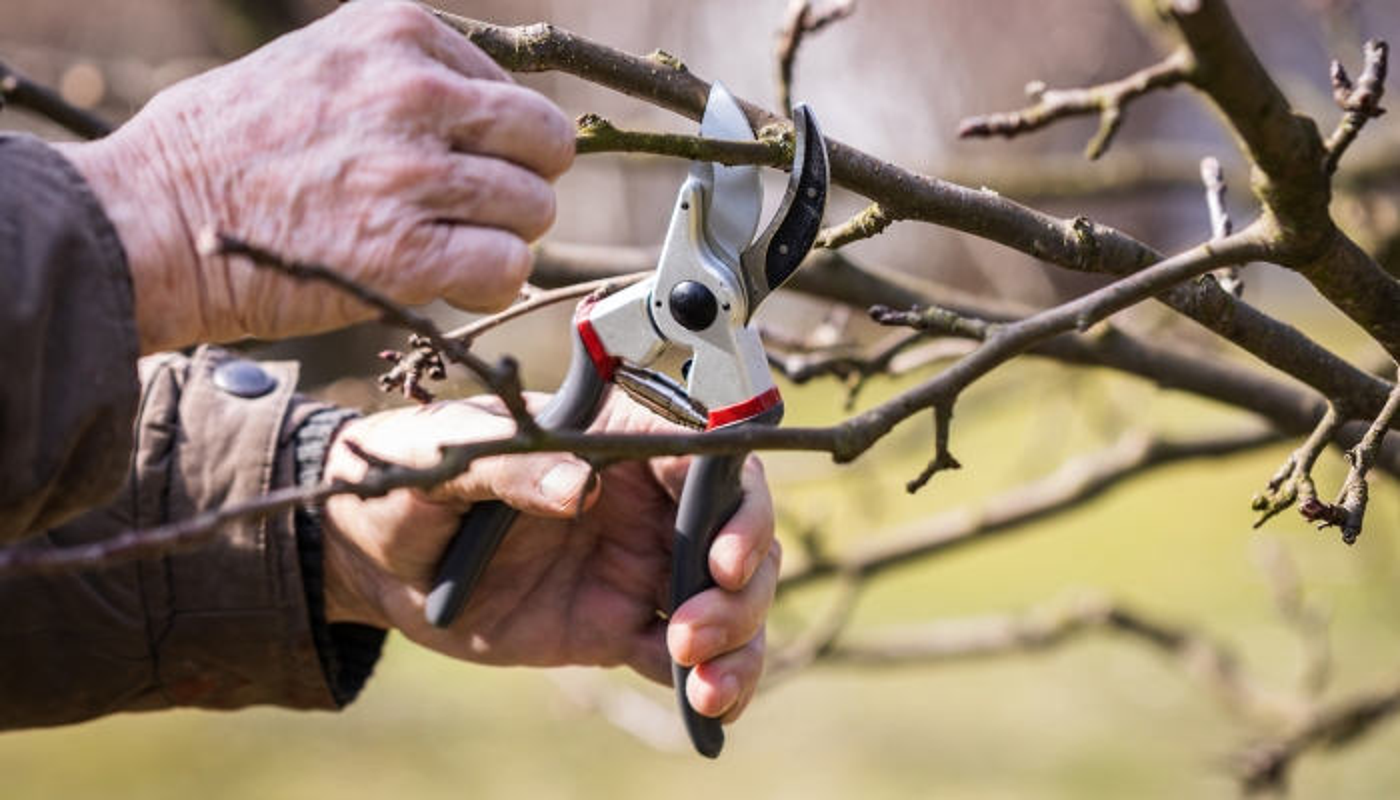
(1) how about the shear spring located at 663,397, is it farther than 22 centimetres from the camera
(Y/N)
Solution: Y.
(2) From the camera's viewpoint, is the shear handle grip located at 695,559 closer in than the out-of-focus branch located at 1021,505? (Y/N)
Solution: Y.
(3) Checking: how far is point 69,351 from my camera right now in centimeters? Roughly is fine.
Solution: Approximately 46 centimetres.
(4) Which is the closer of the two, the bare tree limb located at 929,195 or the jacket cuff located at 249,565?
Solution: The bare tree limb.
